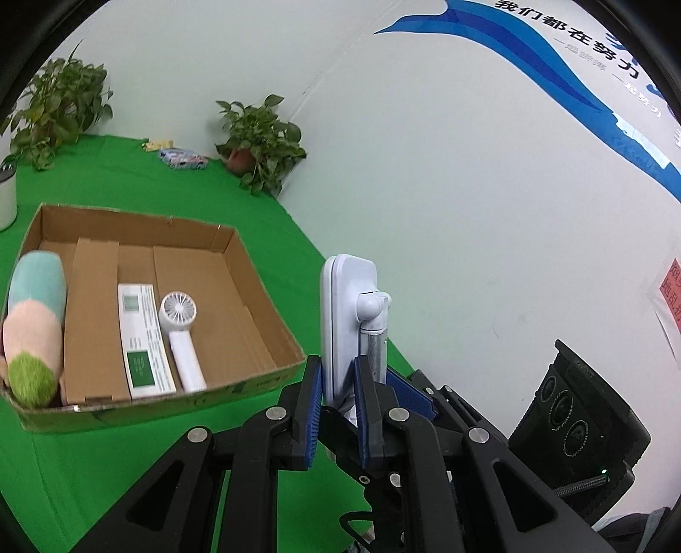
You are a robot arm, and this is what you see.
**What depth would a depth sensor at the camera report for the green cloth located at x=128, y=187? A rough figure will do. Reply in plain English.**
Close to 22 inches.

**Find out if the white hand fan located at x=181, y=336 is farther than 34 inches from the camera
True or false?**
False

**The green cloth located at x=128, y=187 to the shallow cardboard box located at x=252, y=275, how far? A rough figure will do. Reply in plain English.**
Around 21 inches.

**how about the small toy car located at x=183, y=158, is it farther than 20 inches from the camera
True or false?**
True

**How far back from the lens is the shallow cardboard box located at x=252, y=275? A rough figure will do. Reply in plain English.**
The camera is 21 inches from the shallow cardboard box located at x=252, y=275.

**Checking: how far is the small toy car located at x=183, y=158 from the white hand fan located at x=181, y=336? A rough figure will do. Reply in plain English.**
35 inches or so.

